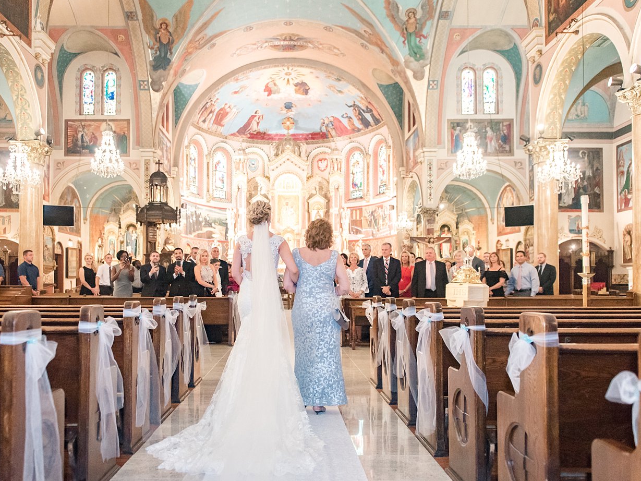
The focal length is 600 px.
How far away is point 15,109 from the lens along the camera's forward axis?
12.4 metres

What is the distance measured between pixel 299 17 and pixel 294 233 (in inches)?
531

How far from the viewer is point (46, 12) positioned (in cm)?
1249

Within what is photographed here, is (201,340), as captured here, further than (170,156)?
No

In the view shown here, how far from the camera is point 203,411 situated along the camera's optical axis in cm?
529

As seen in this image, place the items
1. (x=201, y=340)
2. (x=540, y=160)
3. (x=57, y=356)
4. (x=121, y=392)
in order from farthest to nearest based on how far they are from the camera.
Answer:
(x=540, y=160) > (x=201, y=340) > (x=121, y=392) > (x=57, y=356)

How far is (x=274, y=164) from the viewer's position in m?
30.4

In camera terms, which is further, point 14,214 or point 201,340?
point 14,214

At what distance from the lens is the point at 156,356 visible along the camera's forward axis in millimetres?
4933

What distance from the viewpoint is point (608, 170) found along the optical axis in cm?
1868

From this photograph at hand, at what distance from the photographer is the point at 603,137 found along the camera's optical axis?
18829 millimetres

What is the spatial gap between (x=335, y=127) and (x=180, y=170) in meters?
9.08

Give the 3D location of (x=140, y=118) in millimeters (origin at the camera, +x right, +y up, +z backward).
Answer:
(-5219, 3521, -17286)

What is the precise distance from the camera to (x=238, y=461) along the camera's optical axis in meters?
3.45

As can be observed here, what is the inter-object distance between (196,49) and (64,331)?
1665 cm

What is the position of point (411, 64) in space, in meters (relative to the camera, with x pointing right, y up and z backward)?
(2.60, 5.04, -17.51)

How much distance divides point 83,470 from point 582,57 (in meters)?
11.9

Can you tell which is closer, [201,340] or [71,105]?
[201,340]

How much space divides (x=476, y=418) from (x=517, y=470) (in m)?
0.47

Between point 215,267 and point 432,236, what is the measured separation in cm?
816

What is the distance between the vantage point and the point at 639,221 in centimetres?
944

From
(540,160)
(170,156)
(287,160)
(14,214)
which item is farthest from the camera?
(287,160)

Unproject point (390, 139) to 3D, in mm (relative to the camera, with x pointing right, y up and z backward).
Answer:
(2978, 4343, -26113)
